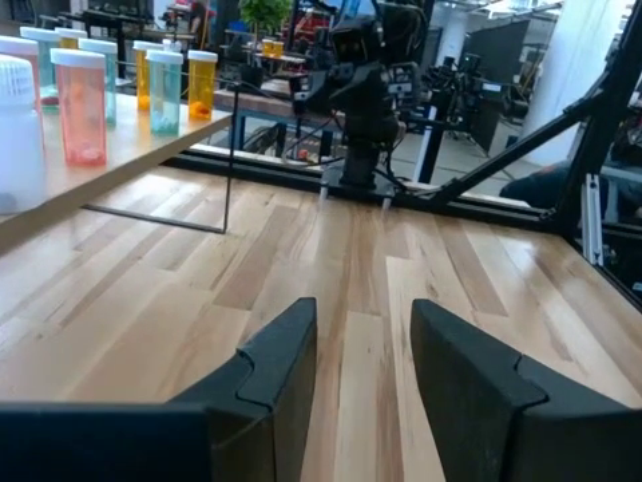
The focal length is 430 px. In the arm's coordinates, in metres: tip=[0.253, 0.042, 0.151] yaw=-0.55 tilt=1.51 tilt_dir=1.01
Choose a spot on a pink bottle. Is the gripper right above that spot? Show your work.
Pink bottle: at (80, 66)
Where the gripper would land: below the picture
Error right in the picture ≈ -0.153 m
Error up in the picture ≈ 0.155 m
Picture right, in the arm's axes = (cos(yaw), sin(yaw)) = (cos(-0.55), sin(-0.55)) = (0.853, -0.523)
Picture up, in the arm's axes = (-sin(yaw), cos(yaw)) = (0.523, 0.853)
Move = error right * picture right + error up * picture up = -0.153 * (0.853, -0.523) + 0.155 * (0.523, 0.853) = (-0.049, 0.212) m
Goal = tip + move = (0.253, 0.042) + (-0.049, 0.212) = (0.204, 0.254) m
Distance to move = sqrt((-0.049)^2 + 0.212^2) = 0.218 m
Lined up (within 0.02 m)? 0.218 >= 0.02, so no
